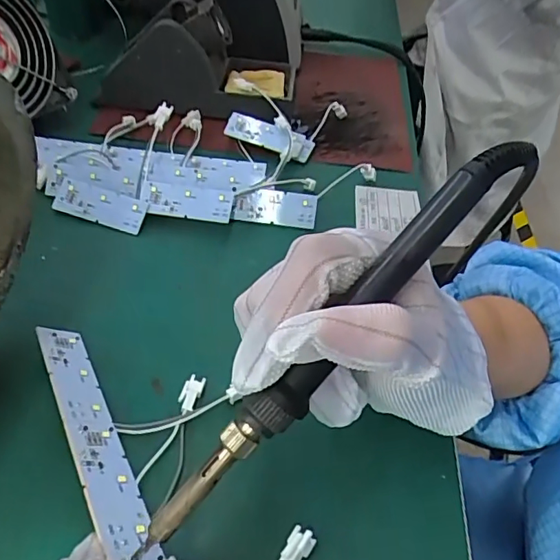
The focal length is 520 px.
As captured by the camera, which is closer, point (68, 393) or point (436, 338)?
point (436, 338)

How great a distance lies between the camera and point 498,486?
15.26 inches

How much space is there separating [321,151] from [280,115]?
0.047 metres

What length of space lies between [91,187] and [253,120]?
0.485ft

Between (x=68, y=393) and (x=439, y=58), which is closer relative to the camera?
(x=68, y=393)

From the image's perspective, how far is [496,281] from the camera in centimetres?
31.2

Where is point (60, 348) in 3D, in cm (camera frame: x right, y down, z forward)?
(-11.4, 3.6, 26.9)

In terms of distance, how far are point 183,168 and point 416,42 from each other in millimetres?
920

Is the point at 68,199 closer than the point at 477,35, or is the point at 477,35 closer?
the point at 68,199

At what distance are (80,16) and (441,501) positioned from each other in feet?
1.959

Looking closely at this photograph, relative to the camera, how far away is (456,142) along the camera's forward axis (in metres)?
0.980

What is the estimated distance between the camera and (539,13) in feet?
2.318

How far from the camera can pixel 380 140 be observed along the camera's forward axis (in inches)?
18.75

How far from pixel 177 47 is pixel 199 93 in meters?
0.041

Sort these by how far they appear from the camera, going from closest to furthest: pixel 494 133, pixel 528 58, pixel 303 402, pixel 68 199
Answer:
pixel 303 402 < pixel 68 199 < pixel 528 58 < pixel 494 133

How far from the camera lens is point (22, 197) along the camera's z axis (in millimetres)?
254

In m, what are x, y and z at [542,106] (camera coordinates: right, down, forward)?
(0.509, -0.337, 1.003)

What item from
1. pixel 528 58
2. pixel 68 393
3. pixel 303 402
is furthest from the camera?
pixel 528 58

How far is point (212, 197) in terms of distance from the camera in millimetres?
359

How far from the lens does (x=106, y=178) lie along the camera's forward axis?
37.5 cm

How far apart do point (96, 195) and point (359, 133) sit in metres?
0.246

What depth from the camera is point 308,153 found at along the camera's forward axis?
44.2cm

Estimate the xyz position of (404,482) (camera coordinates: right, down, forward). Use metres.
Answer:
(0.058, 0.095, 0.242)
